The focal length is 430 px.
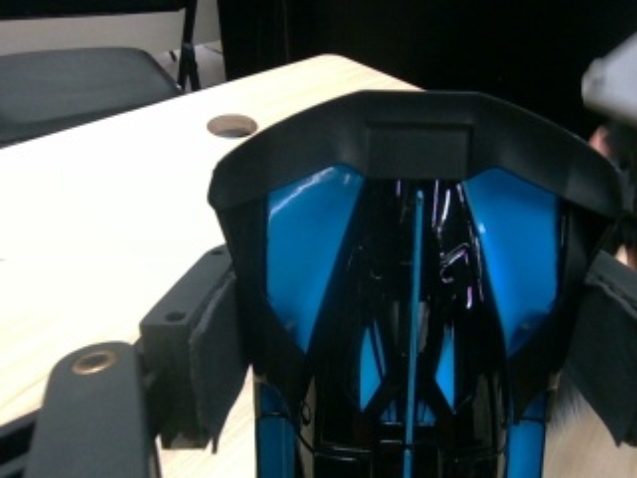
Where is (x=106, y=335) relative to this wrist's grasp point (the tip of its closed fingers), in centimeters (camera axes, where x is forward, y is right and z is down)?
(14.6, -14.1, 4.8)

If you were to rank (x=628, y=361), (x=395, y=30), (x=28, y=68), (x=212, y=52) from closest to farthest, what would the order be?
(x=628, y=361), (x=28, y=68), (x=395, y=30), (x=212, y=52)

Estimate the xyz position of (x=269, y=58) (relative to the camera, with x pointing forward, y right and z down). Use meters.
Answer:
(1.627, -0.178, -0.670)

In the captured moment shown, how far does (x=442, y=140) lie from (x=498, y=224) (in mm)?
17

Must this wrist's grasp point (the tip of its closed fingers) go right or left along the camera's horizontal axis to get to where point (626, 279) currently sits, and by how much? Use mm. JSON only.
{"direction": "right", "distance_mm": 32}

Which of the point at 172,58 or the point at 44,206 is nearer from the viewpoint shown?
the point at 44,206

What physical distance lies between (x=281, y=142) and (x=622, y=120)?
0.410 ft

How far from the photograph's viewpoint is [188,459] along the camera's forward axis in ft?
0.689

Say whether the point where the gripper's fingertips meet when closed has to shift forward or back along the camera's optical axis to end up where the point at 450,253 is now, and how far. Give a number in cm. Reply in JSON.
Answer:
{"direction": "back", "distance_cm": 4.2}

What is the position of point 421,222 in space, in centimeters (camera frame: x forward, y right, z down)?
(7.2, 1.7, -0.3)

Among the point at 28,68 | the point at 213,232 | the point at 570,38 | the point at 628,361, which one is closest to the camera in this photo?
the point at 628,361

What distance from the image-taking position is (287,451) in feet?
0.257

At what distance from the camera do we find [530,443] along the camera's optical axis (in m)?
0.073

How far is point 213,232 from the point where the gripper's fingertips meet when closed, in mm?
236

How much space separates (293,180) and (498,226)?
3.4cm

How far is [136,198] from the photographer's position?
350mm

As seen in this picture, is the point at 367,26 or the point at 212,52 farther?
the point at 212,52

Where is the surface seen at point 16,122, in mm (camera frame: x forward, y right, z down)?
(878, -574, -223)

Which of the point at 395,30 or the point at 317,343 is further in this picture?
the point at 395,30

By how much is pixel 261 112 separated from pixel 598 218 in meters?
0.437

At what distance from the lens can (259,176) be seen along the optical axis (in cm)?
7.1

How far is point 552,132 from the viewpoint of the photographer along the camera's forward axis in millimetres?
62

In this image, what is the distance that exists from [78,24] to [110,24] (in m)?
0.105

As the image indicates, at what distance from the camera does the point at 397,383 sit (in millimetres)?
73

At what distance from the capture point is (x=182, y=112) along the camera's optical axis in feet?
1.495

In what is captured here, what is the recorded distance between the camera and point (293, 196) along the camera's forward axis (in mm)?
72

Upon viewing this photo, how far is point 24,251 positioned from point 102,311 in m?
0.079
